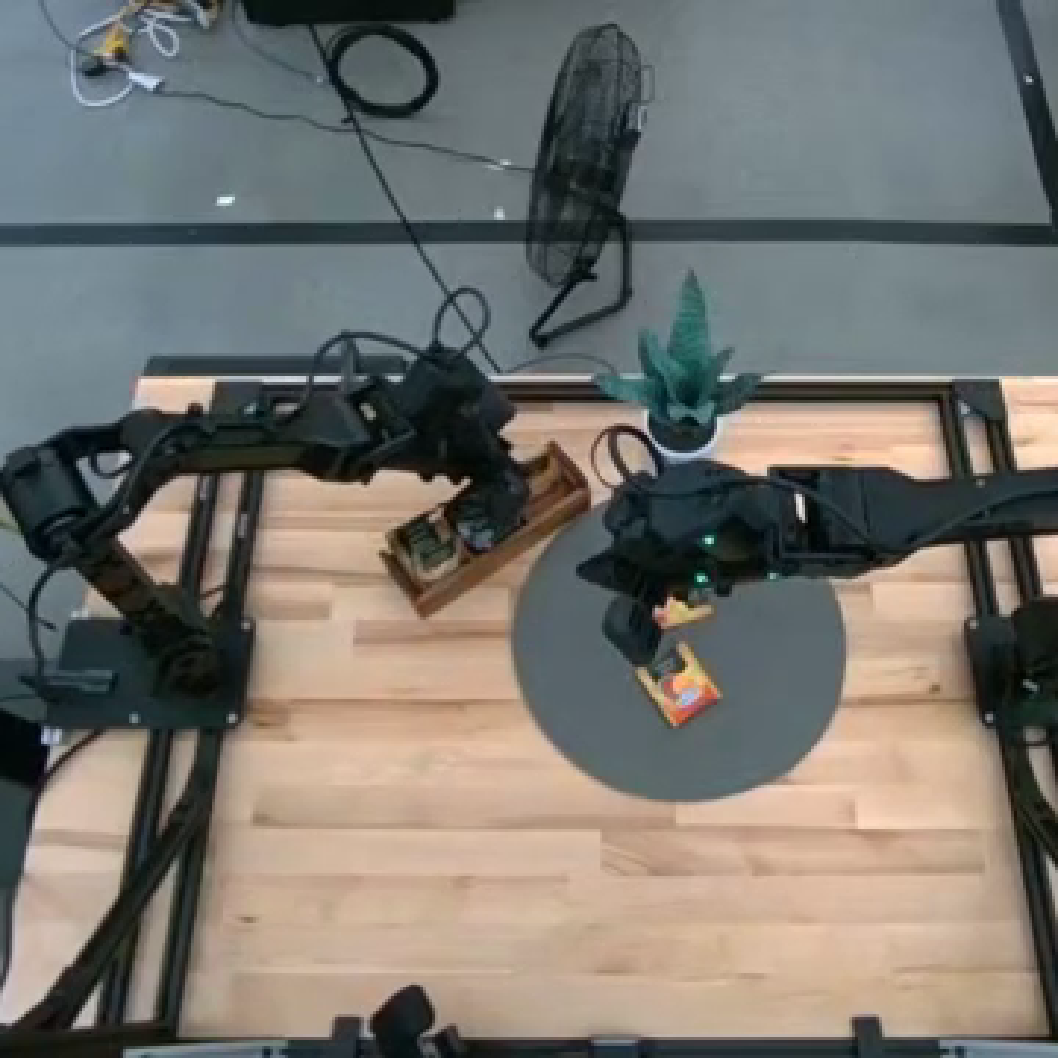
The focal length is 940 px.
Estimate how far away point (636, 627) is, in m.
0.728
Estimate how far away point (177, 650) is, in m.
0.911
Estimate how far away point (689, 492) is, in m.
0.665
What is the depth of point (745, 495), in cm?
64.3
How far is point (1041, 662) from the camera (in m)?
0.889
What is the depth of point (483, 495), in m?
0.975
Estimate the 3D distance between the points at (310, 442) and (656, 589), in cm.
32.6
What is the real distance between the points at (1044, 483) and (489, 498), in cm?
53.0
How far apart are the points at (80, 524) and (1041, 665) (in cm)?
84.0
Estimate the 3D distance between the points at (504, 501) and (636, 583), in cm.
24.5
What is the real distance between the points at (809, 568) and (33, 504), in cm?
56.3
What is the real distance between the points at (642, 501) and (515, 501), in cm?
25.2
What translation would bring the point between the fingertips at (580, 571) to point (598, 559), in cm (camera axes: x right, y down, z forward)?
1.6, -1.1, -1.8
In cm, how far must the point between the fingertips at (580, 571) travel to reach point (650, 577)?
9.2
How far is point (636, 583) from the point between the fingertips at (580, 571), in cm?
9.6
